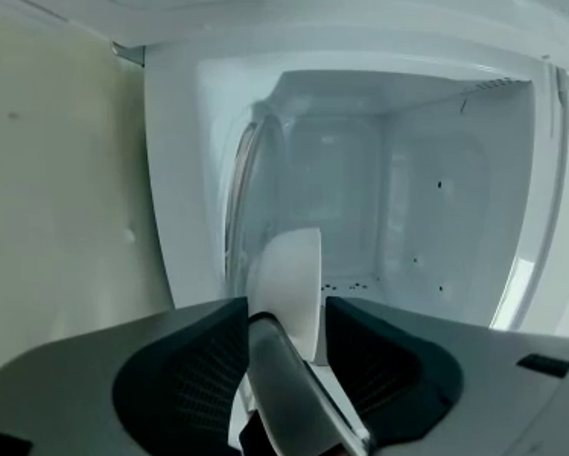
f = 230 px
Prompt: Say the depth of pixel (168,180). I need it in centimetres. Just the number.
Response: 10

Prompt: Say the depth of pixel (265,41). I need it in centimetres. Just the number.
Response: 7

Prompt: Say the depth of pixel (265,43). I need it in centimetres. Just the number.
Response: 7

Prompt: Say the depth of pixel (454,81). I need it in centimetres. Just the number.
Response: 11

